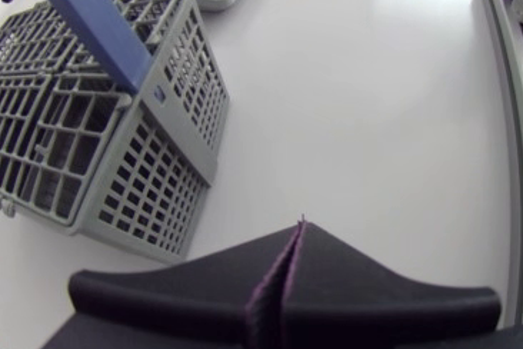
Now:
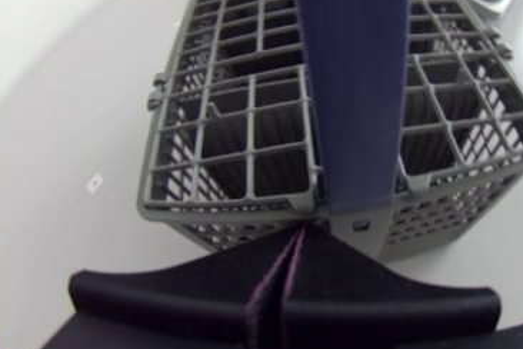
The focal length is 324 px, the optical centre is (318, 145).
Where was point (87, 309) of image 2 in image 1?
on the gripper
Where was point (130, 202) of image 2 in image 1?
out of view
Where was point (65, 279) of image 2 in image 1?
out of view
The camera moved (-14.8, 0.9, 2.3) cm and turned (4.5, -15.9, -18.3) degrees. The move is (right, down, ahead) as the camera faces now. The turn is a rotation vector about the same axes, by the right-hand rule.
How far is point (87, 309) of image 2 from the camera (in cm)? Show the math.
Match in image 1: it moves with the camera, so can't triangulate
Depth by eye ≈ 3.5 cm
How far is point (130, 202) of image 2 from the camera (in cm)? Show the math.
Match in image 1: out of view, so can't triangulate
Depth by eye ≈ 23.6 cm
